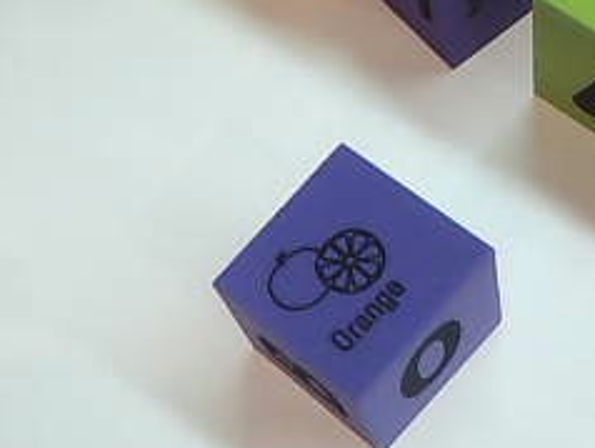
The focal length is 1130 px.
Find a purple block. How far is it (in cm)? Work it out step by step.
Location: (361, 286)
Endpoints: (278, 211), (454, 370)
Span in the image = √((454 − 278)² + (370 − 211)²) = 237 px
Real span ≈ 6.6 cm
Depth = focal length × real span / span in the image = 1130 × 6.6 / 237 = 31.5 cm
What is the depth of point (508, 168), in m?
0.342
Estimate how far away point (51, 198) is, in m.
0.381
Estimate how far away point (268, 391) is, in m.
0.338
